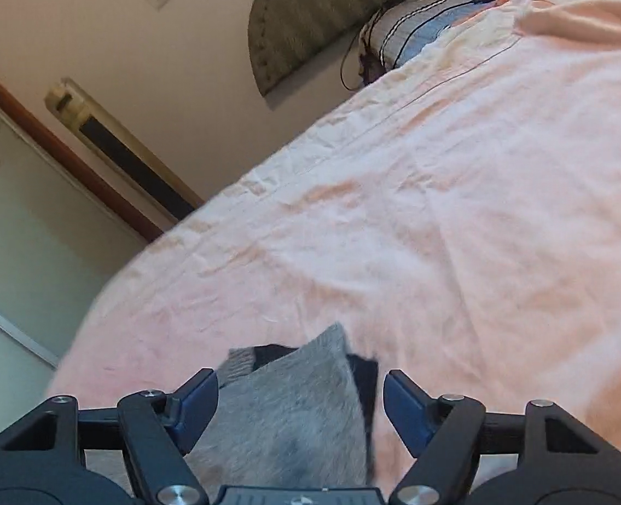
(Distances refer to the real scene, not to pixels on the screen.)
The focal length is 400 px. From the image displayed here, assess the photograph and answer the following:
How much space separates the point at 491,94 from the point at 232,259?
32.9 centimetres

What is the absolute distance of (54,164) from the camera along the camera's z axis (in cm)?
137.3

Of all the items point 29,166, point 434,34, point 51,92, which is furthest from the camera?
point 29,166

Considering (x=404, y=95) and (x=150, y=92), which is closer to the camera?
(x=404, y=95)

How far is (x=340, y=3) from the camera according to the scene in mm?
1095

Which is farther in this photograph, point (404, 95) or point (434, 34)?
point (434, 34)

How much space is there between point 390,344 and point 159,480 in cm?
18.5

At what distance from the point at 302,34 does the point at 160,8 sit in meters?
0.484

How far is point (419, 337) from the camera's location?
8.52 inches

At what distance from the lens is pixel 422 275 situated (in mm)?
245

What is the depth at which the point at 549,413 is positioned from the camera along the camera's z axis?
77 mm

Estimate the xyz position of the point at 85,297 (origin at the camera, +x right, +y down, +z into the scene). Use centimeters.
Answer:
(-75.7, 14.1, 122.0)

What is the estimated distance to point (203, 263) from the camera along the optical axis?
1.722 feet

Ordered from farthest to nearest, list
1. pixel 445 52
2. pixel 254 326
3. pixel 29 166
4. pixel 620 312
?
1. pixel 29 166
2. pixel 445 52
3. pixel 254 326
4. pixel 620 312

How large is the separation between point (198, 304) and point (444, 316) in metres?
0.313

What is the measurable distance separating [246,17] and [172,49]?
10.59 inches

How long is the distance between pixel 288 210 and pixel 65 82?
1.121 m

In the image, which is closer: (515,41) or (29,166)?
(515,41)

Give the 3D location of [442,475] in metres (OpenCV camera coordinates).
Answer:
(0.023, 0.038, 0.060)

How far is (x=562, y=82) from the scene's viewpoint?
0.267 metres

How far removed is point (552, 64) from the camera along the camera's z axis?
0.290 meters

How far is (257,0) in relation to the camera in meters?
1.096

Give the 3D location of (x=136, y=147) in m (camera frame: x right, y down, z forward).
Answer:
(-0.564, -0.352, 1.218)
